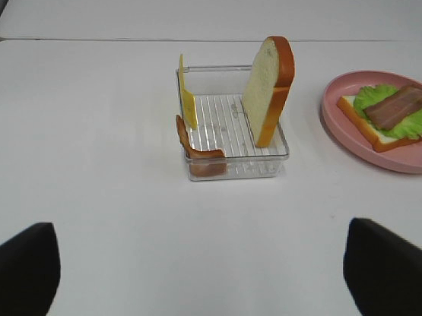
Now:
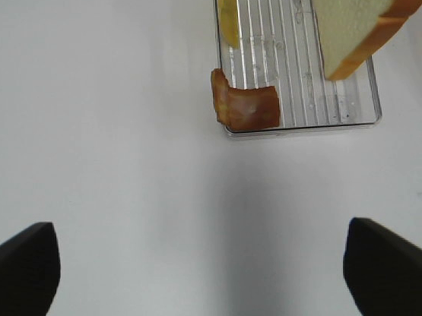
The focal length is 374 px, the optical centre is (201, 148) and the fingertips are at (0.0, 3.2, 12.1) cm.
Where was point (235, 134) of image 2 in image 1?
[195, 178]
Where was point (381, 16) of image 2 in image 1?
[274, 87]
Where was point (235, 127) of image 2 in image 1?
[195, 173]
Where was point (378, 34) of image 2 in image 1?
[276, 100]
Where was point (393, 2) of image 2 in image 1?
[278, 76]
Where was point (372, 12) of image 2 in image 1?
[270, 87]
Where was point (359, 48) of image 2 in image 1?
[268, 114]
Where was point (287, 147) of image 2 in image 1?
[232, 186]
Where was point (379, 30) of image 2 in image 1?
[276, 96]
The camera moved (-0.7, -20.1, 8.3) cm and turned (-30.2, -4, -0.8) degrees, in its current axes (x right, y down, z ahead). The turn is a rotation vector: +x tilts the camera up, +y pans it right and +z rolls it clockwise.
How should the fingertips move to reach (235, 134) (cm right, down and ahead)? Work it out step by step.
Same point in image 1: (195, 178)
Lens distortion: small
Without the rotation = (195, 178) rotated by (30.2, 4, 0.8) degrees = (224, -31)
Parallax in y = -31 - 134 = -165 px
Pixels from centre = -31 - 148 = -179 px
Depth = (focal length * move down - pixels from centre * move ahead) / parallax = (374 * (-20.1) - (-179) * 8.3) / (-165) = (-7517.4 - (-1485.7)) / (-165) = -6031.7 / (-165) = 36.6 cm
Right of the camera = (x - centre x) * depth / focal length = (235 - 201) * 36.6 / 374 = 3.3 cm
Down from the camera = (y - centre y) * depth / focal length = (134 - 148) * 36.6 / 374 = -1.4 cm
Offset = (right, down, depth) - fingertips = (3.3, -1.4, 36.6) - (0.0, 3.2, 12.1) = (3.3, -4.6, 24.5) cm
Between the fingers? no
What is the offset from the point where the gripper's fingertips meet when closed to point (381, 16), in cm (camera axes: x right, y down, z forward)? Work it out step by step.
Same point in image 1: (274, 87)
Lens distortion: small
Without the rotation = (274, 87) rotated by (30.2, 4, 0.8) degrees = (330, -162)
Parallax in y = -162 - 16 = -178 px
Pixels from centre = -162 - 148 = -310 px
Depth = (focal length * move down - pixels from centre * move ahead) / parallax = (374 * (-20.1) - (-310) * 8.3) / (-178) = (-7517.4 - (-2573)) / (-178) = -4944.4 / (-178) = 27.8 cm
Right of the camera ≈ 13.2 cm
Down from the camera ≈ -9.7 cm
Offset = (right, down, depth) - fingertips = (13.2, -9.7, 27.8) - (0.0, 3.2, 12.1) = (13.2, -12.9, 15.7) cm
Between the fingers? no
